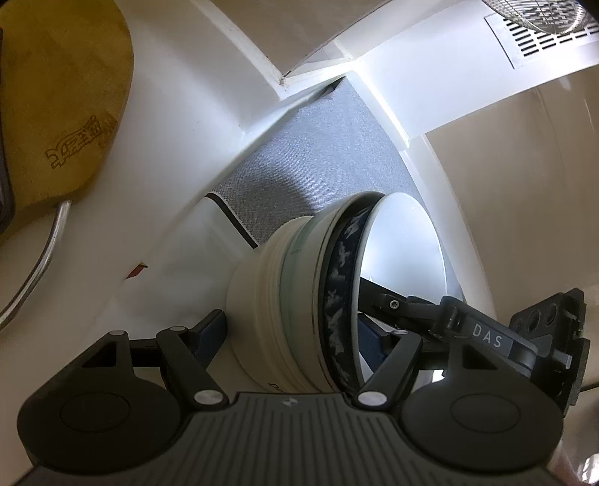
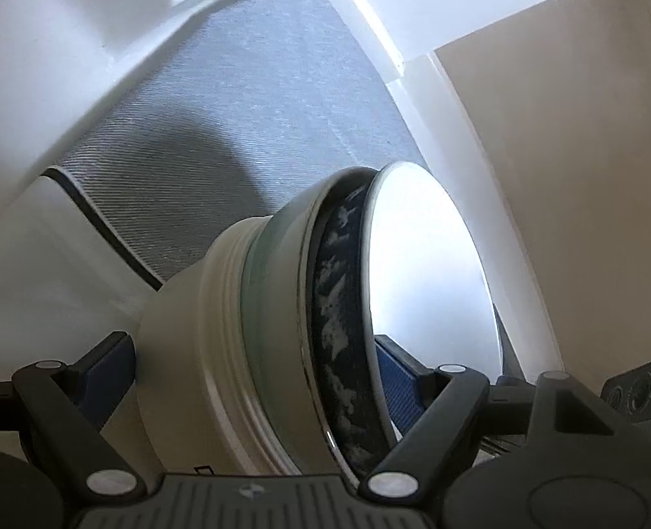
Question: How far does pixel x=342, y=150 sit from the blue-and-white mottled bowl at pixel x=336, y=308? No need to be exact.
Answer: 11 inches

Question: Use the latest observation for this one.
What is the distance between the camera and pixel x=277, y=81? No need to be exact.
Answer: 12 inches

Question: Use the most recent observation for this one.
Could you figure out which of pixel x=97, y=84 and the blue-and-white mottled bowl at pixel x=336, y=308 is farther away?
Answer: pixel x=97, y=84

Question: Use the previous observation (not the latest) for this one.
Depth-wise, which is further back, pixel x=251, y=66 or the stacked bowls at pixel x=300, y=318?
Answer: pixel x=251, y=66

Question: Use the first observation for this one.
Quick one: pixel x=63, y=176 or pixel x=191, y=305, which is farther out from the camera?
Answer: pixel x=191, y=305

